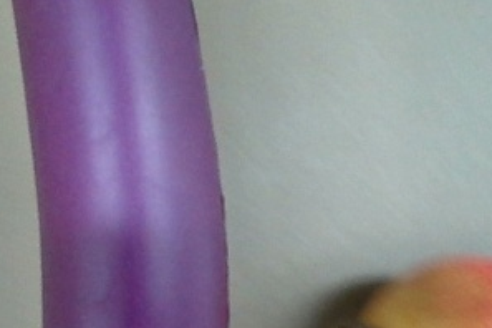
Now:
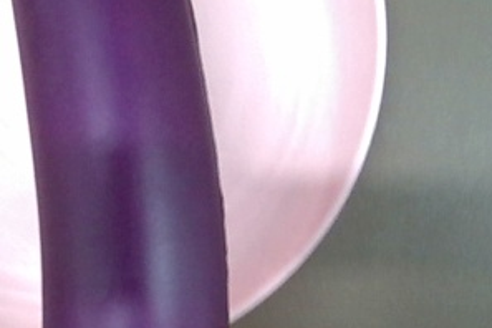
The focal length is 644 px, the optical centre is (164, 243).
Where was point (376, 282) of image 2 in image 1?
out of view
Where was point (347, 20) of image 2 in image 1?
out of view
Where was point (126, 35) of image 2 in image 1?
moved
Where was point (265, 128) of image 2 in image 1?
out of view
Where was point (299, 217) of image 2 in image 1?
out of view
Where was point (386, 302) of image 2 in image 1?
out of view
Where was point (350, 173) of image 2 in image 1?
out of view
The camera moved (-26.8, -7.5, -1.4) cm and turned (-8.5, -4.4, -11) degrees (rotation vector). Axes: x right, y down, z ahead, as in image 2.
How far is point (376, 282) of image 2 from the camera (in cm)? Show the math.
In image 1: out of view, so can't triangulate
Depth by eye: about 22.9 cm
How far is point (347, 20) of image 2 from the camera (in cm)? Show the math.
In image 1: out of view, so can't triangulate
Depth by eye: about 19.9 cm
